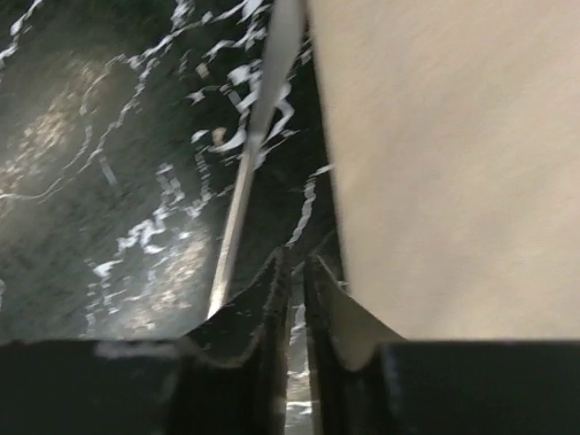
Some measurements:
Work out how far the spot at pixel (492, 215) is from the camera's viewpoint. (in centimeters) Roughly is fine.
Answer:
21 cm.
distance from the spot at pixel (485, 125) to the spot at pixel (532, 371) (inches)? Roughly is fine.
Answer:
7 in.
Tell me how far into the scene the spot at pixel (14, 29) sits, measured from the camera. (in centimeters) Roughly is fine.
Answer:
17 cm.
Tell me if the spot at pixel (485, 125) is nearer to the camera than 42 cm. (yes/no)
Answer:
Yes.
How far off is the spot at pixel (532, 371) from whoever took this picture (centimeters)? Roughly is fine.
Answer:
3 cm.
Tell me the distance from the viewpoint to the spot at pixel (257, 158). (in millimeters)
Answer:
194 mm.
